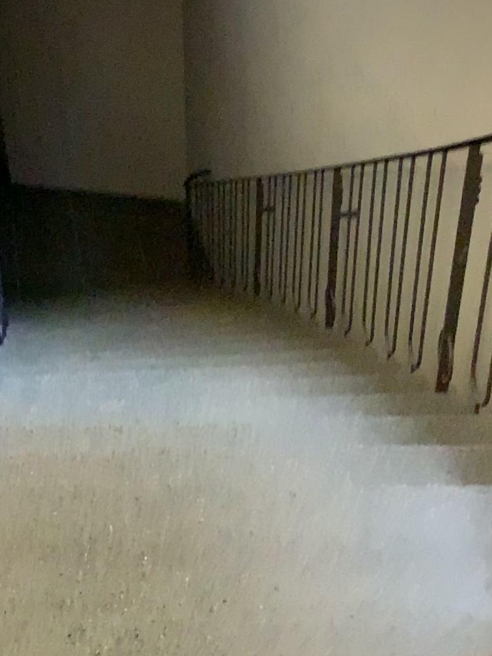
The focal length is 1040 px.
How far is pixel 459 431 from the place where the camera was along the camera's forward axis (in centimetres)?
275

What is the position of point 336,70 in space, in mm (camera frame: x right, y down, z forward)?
(402, -1138, 4607)

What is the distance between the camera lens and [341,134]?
15.3 ft

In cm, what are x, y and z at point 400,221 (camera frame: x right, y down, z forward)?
(57, -39, 389)

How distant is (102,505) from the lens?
2.16 meters

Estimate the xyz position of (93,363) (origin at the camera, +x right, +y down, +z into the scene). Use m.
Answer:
(-0.53, 0.12, 3.60)

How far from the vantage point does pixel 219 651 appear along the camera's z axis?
69.8 inches

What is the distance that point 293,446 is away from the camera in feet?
8.32

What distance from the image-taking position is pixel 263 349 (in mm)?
4004

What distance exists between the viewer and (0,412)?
2825mm

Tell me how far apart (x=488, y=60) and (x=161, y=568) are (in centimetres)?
206

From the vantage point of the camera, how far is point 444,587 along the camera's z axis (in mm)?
1888

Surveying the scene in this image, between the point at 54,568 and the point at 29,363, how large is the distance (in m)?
1.70

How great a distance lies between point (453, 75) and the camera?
3.54 m

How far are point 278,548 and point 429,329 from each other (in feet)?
5.73
